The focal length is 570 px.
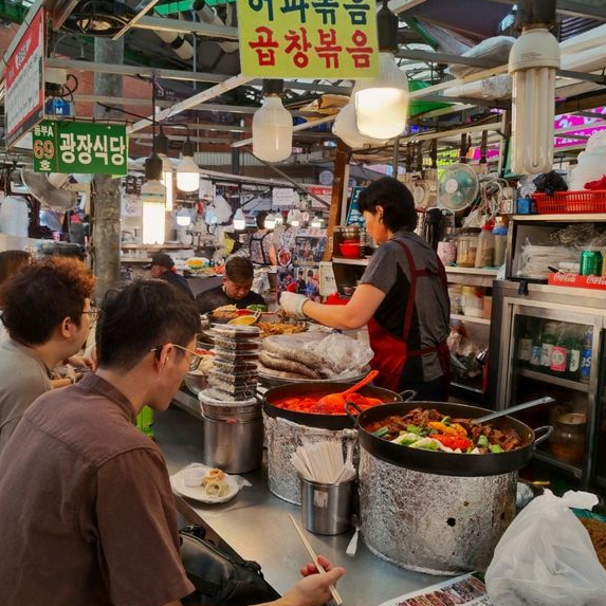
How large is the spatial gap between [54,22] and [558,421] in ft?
12.7

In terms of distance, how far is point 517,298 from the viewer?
12.2ft

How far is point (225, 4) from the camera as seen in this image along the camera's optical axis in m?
7.38

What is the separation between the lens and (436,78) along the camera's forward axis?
19.6 feet

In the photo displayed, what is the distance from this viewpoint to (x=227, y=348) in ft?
7.28

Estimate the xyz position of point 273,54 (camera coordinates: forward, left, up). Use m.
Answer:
(2.06, 0.11, 0.90)

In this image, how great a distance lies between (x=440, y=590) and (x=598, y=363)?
7.58 ft

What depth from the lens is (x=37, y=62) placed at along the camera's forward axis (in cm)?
315

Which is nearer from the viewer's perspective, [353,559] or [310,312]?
[353,559]

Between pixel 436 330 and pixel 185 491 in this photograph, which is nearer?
pixel 185 491

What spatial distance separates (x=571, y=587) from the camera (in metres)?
1.27

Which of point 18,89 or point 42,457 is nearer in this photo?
point 42,457

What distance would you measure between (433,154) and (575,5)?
2.66 m

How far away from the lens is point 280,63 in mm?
2053

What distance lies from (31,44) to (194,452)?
2.53m

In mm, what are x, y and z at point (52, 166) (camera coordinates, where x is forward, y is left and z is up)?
(5191, 2303, 1255)

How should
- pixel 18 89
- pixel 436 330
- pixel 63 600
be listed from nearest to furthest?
1. pixel 63 600
2. pixel 436 330
3. pixel 18 89

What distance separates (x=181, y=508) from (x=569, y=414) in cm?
276

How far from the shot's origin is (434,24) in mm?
3675

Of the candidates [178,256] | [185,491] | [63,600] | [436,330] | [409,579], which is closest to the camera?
[63,600]

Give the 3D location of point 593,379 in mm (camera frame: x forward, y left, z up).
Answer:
(3389, -1709, -446)

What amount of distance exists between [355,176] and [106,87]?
432 inches

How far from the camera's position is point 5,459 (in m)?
1.41
